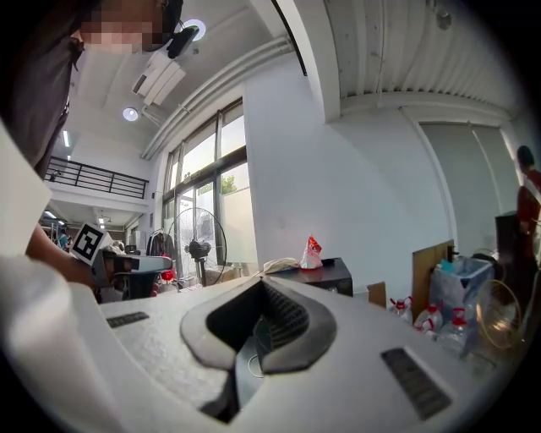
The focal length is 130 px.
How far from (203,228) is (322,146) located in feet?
8.30

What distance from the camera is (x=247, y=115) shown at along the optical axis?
74.01 inches

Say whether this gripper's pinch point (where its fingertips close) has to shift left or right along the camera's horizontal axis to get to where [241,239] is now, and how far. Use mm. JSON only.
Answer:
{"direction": "left", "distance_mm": 410}

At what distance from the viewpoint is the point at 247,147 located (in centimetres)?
179.4

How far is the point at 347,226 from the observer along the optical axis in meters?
1.17

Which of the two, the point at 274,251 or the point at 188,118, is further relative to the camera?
the point at 188,118

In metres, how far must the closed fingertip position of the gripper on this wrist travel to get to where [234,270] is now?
1.85

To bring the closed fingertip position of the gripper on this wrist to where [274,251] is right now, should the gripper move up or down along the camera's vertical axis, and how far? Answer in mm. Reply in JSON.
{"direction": "down", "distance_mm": 371}

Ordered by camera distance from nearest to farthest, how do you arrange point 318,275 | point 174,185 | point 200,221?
1. point 318,275
2. point 200,221
3. point 174,185

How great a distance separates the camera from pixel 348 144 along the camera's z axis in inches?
47.43

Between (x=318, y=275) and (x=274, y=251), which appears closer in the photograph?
(x=318, y=275)

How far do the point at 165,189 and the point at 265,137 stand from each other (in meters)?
3.76

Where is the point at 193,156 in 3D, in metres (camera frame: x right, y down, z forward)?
(-1.924, -1.569, 2.961)

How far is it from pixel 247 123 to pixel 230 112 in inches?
55.04

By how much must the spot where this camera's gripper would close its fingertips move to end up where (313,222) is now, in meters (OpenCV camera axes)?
(0.508, 0.022, 1.216)

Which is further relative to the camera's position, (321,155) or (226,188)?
(226,188)

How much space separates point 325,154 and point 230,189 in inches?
66.25

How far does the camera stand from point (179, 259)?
2.84 m

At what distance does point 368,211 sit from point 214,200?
244.2cm

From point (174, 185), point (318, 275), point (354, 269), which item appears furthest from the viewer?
point (174, 185)

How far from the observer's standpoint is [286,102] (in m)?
1.58

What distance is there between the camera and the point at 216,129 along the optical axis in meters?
2.58

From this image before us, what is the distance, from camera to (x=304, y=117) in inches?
56.89

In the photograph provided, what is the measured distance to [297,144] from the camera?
146.4cm

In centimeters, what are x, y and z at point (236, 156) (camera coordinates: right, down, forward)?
(-55.4, -108.4, 219.5)

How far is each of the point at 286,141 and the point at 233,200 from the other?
130.8 cm

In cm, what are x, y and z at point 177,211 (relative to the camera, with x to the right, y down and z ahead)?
(-233.5, -10.5, 298.7)
